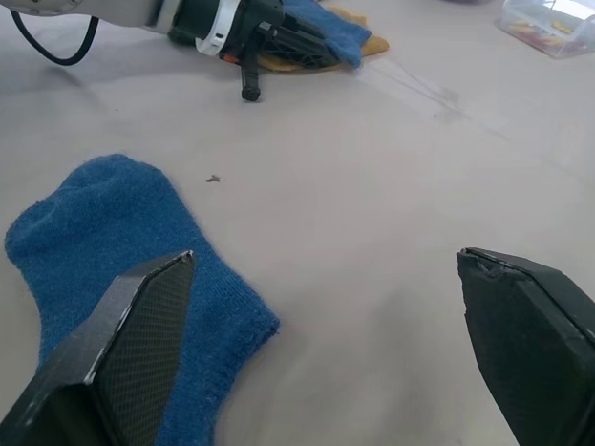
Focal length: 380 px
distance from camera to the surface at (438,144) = 27 cm
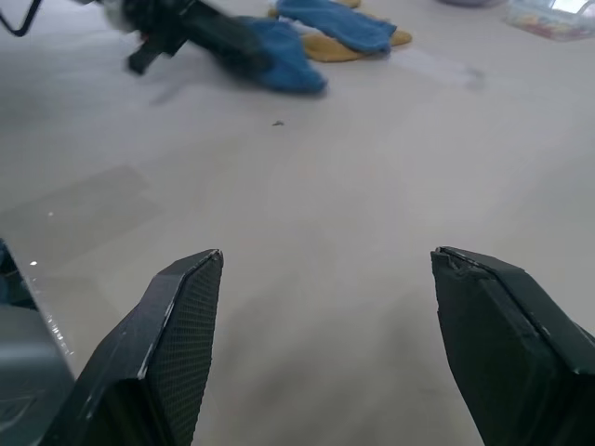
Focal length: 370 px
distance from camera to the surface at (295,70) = 29 cm
